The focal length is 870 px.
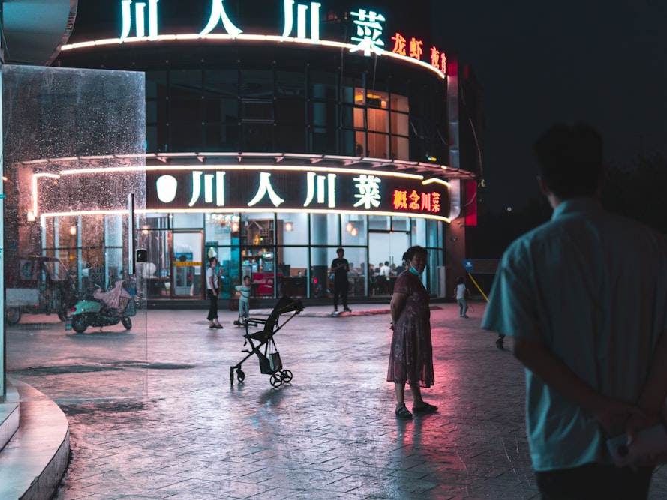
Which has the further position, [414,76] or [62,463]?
[414,76]

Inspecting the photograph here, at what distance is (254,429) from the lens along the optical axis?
8120 millimetres

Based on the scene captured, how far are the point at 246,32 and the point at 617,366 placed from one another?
98.9 ft

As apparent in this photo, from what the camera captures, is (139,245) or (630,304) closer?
(630,304)

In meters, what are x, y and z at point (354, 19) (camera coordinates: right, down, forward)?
(0.79, -8.65, 32.59)

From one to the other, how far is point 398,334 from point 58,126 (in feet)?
13.0

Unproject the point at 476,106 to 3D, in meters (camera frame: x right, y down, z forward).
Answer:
(7.73, -7.73, 46.78)

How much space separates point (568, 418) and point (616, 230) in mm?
594

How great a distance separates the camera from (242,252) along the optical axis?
1260 inches

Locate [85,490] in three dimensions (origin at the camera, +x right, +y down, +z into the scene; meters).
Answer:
(-1.72, 1.66, 6.01)

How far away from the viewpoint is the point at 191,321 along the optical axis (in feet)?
80.0

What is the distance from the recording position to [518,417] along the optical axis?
8.58 metres

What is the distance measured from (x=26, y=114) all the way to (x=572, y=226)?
6799 millimetres

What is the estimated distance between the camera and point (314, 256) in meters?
32.7

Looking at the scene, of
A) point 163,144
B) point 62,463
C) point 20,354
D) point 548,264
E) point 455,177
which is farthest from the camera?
point 455,177

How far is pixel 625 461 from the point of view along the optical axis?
251 cm

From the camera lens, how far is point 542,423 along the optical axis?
2673 millimetres

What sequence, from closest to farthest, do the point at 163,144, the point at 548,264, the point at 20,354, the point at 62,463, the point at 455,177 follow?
1. the point at 548,264
2. the point at 62,463
3. the point at 20,354
4. the point at 163,144
5. the point at 455,177

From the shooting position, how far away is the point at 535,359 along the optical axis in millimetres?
2591

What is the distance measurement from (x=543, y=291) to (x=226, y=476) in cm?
426

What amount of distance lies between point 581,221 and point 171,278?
100 feet

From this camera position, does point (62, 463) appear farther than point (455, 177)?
No

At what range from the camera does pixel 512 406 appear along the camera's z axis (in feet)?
30.2
